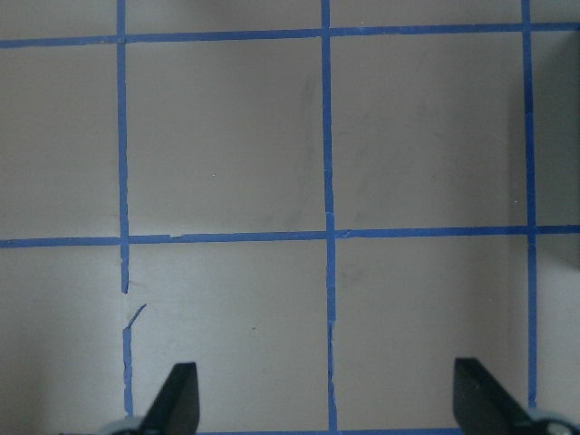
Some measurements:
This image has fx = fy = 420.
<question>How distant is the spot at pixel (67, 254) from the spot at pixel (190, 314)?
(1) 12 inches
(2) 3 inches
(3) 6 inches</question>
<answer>3</answer>
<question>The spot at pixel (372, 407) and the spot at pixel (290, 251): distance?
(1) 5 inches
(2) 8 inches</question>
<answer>2</answer>
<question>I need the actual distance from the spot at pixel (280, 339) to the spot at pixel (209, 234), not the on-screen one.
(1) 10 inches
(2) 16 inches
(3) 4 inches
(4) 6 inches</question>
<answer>4</answer>
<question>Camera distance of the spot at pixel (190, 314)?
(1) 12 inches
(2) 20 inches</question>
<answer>2</answer>
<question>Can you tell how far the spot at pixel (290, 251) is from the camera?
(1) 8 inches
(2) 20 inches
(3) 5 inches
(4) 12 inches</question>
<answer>2</answer>
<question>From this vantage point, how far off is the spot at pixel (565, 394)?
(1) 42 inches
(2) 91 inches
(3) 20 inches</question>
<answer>3</answer>
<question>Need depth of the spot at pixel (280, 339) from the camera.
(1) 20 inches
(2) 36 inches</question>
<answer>1</answer>
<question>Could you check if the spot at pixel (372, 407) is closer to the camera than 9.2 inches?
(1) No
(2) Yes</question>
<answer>1</answer>
